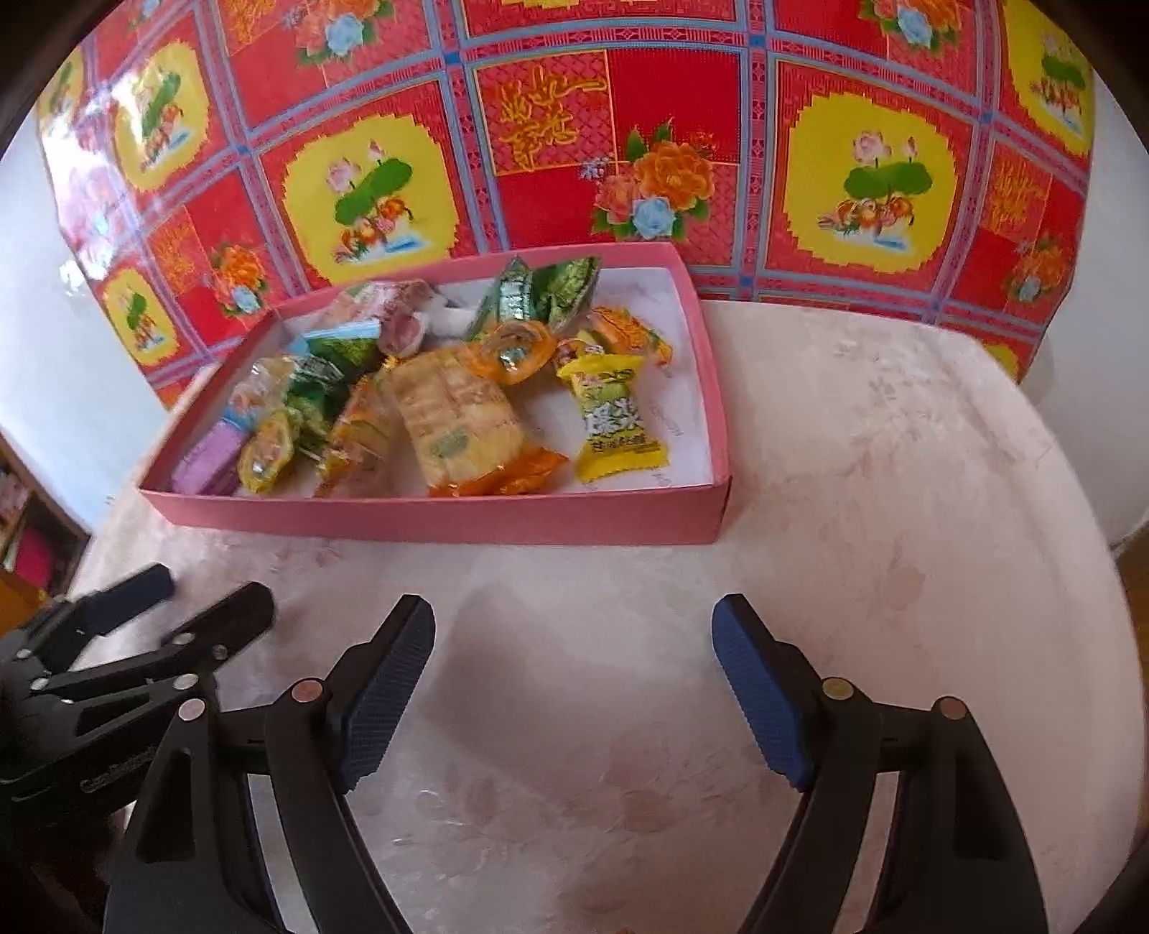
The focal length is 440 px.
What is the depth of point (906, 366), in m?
0.18
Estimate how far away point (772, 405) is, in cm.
17.5
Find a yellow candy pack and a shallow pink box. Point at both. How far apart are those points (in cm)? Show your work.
Yellow candy pack: pixel (600, 381), depth ≈ 15.1 cm
Shallow pink box: pixel (676, 504), depth ≈ 11.9 cm
Gap across the image ≈ 4.5 cm
Depth gap = 15.1 − 11.9 = 3.2 cm
Straight-line distance = √(gap across the image² + depth gap²) = √(4.5² + 3.2²) = 5.5 cm
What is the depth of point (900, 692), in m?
0.10
